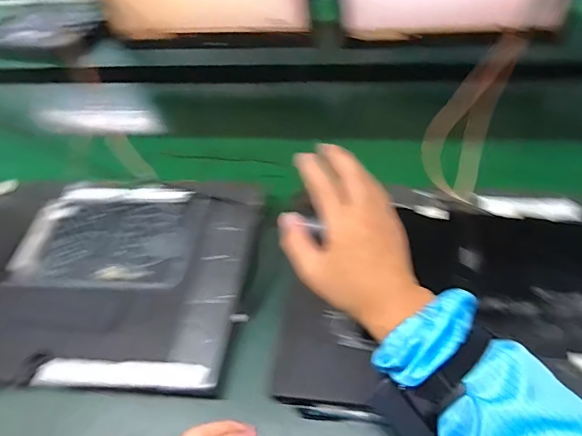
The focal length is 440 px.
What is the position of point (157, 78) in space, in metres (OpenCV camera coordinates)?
(-0.291, -0.315, 1.009)

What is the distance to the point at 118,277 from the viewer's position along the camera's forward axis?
544 mm

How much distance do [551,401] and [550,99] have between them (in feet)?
1.798

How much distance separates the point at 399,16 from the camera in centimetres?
68.3

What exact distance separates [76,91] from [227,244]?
0.637 metres

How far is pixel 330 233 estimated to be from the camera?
0.396m

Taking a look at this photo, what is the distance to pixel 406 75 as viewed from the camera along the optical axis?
0.786 meters

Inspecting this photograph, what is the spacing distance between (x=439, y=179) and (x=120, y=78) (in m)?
0.756

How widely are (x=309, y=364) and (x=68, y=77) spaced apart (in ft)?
2.655

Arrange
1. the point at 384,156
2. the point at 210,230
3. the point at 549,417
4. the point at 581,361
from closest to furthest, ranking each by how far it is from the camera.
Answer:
1. the point at 549,417
2. the point at 581,361
3. the point at 210,230
4. the point at 384,156

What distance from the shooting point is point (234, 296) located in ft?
1.709

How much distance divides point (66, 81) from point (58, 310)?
59.7 cm

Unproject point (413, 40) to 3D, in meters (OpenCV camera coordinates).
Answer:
(0.212, -0.307, 0.720)

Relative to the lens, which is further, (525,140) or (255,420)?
(525,140)

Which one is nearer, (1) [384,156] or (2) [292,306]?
(2) [292,306]

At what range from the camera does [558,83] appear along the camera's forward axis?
665mm

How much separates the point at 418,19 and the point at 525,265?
1.448ft

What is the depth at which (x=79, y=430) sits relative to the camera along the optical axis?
0.499 metres

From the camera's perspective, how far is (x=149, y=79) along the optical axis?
1.004 m

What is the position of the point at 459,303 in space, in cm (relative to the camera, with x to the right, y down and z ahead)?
(14.2, 7.1, 36.3)

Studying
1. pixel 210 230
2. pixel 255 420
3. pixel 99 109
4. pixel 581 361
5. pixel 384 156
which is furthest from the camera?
pixel 99 109

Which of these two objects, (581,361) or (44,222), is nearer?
(581,361)

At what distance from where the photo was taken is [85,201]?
0.616 m
